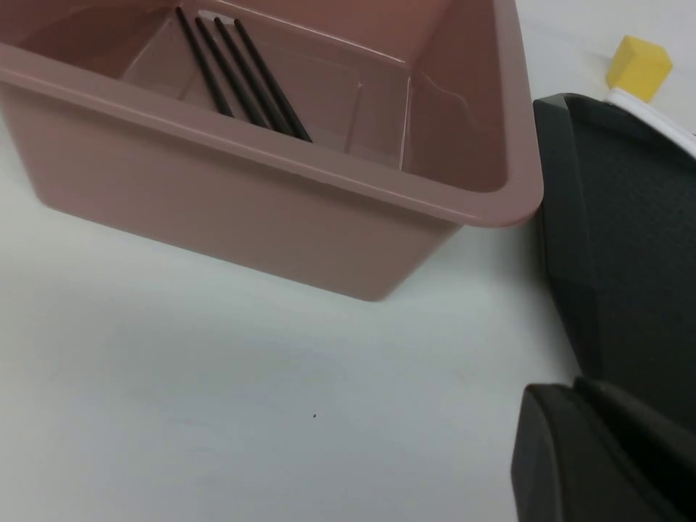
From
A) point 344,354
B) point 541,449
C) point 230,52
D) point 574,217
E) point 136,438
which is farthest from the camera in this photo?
point 230,52

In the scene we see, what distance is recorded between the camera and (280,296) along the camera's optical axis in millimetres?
292

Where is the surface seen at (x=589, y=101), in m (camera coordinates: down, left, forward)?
(-0.116, -0.175, 0.489)

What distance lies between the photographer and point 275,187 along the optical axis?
239 mm

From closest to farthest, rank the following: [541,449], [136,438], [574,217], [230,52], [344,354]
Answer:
[541,449], [136,438], [344,354], [574,217], [230,52]

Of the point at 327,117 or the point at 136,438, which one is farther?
the point at 327,117

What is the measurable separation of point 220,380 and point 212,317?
1.25 inches

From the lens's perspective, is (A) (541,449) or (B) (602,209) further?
(B) (602,209)

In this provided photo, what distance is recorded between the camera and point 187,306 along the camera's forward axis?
27.2cm

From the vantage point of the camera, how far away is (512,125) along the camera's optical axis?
0.909 feet

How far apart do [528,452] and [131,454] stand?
15.4 centimetres

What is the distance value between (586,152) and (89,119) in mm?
344

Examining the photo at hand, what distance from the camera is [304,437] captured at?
0.807 ft

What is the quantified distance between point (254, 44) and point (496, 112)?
20.3 centimetres

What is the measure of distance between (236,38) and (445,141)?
0.180m

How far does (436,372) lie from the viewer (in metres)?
0.288

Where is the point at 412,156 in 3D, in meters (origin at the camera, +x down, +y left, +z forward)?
(-0.062, -0.038, 0.391)

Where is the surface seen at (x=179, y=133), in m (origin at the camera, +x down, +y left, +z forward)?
(-0.042, 0.055, 0.213)

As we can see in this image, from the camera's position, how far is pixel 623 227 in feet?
1.337

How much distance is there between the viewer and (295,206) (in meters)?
0.248

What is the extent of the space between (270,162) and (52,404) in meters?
0.114

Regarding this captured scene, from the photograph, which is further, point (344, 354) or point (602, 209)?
point (602, 209)

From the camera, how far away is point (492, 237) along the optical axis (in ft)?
1.216
